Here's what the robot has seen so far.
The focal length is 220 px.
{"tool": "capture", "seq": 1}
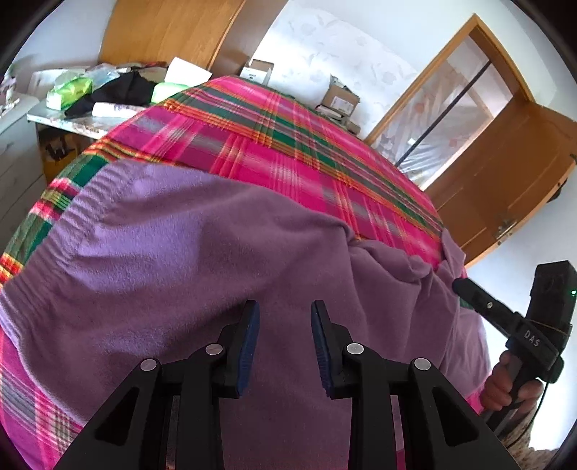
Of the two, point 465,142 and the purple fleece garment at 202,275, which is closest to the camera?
the purple fleece garment at 202,275

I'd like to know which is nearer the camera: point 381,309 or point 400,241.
point 381,309

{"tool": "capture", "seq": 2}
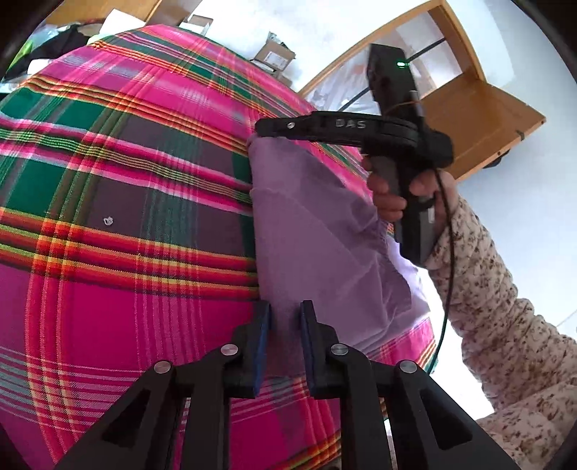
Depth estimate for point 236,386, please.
0.064 metres

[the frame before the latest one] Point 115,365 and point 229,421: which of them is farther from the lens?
point 229,421

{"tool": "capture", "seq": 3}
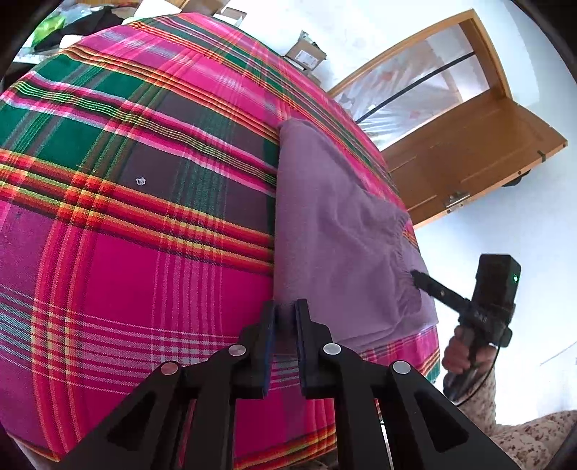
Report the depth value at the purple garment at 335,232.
0.178 metres

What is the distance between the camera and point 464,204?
0.971 metres

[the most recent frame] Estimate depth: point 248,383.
0.063 metres

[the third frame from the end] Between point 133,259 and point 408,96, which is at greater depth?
point 408,96

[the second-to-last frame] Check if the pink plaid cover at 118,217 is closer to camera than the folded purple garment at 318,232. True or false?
true

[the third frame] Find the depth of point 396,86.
1.306 metres

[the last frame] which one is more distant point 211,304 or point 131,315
point 211,304

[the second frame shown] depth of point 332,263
0.170 metres

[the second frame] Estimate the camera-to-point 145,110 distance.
0.137 metres

